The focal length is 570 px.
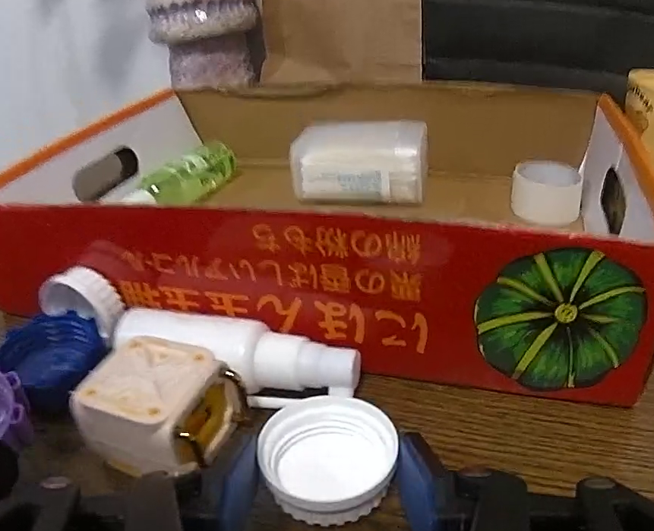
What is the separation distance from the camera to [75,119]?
0.89 meters

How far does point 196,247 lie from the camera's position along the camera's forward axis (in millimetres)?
211

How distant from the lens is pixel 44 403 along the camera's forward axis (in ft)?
0.67

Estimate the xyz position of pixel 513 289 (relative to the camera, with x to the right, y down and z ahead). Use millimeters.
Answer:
(61, 7, 177)

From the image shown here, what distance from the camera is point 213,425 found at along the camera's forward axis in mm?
176

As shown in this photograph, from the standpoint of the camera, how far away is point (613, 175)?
272 millimetres

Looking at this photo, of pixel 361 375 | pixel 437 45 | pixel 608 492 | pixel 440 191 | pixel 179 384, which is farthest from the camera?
pixel 437 45

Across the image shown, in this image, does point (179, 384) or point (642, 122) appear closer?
point (179, 384)

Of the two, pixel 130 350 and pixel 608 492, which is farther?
pixel 130 350

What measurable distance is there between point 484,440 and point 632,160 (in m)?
0.15

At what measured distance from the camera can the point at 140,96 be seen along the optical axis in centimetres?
82.1

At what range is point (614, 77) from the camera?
0.46 meters

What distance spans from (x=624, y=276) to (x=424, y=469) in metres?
0.10

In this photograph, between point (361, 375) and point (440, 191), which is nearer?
point (361, 375)

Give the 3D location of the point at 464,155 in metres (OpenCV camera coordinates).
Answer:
(0.096, -0.078, 0.386)

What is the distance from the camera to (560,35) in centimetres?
46.3

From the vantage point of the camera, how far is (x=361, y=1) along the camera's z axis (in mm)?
559

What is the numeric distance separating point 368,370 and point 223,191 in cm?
23.3

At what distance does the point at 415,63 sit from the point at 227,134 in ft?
0.76

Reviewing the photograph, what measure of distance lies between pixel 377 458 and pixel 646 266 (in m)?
0.10

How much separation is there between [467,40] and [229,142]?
251 millimetres

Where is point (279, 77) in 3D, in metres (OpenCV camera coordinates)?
(-0.055, -0.223, 0.644)

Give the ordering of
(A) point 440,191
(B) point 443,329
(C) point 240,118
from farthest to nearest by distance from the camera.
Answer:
(C) point 240,118
(A) point 440,191
(B) point 443,329
